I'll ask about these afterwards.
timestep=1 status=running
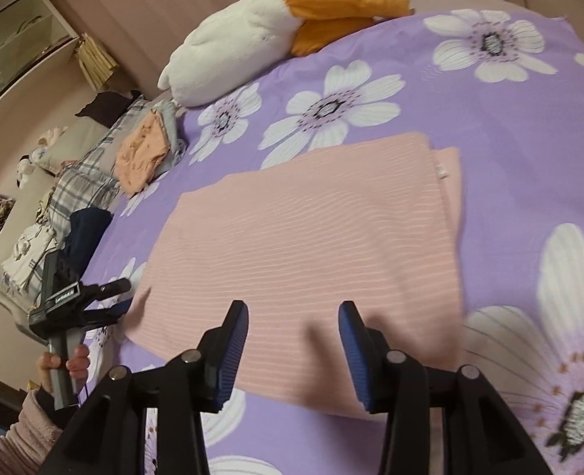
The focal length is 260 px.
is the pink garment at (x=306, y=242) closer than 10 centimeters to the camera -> no
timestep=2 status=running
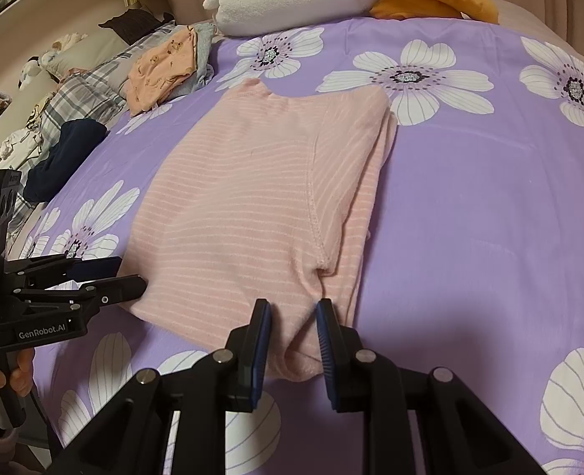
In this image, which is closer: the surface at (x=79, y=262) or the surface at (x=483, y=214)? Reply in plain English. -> That would be the surface at (x=483, y=214).
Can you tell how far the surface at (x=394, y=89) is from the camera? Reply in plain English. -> Roughly 25.8 centimeters.
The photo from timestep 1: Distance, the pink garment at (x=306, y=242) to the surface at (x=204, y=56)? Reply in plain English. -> approx 51.4 centimeters
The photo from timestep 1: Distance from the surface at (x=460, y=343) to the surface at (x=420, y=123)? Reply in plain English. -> About 23.5 centimeters, straight-line.
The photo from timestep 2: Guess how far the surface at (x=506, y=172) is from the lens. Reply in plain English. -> Estimated at 14.8 centimeters.
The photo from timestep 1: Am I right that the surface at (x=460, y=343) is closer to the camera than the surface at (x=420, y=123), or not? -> yes
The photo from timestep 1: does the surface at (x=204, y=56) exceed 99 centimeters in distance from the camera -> no
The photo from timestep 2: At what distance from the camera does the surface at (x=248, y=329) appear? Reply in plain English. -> The depth is 9.5 centimeters.
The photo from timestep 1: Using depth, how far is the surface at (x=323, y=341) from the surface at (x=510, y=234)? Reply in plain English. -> It comes to 15.6 centimeters.
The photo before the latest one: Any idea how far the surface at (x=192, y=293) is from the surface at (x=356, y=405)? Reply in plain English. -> Best guess: 20.8 centimeters.
